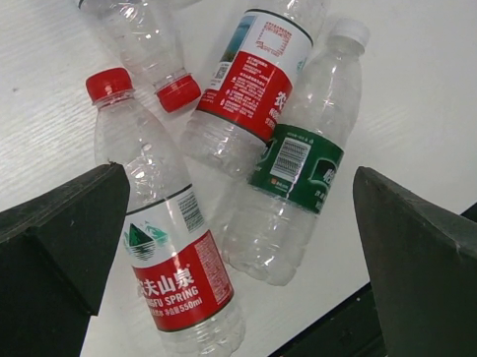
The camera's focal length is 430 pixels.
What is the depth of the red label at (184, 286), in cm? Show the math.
Actual span ≈ 6.0 cm
Endpoints: (148, 304), (224, 267)
Span in the image = √((224 − 148)² + (304 − 267)²) = 85 px
Depth = focal length × actual span / span in the image = 430 × 6.0 / 85 = 30.4 cm
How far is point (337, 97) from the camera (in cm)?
34.8
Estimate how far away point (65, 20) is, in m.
0.345
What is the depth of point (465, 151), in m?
0.436
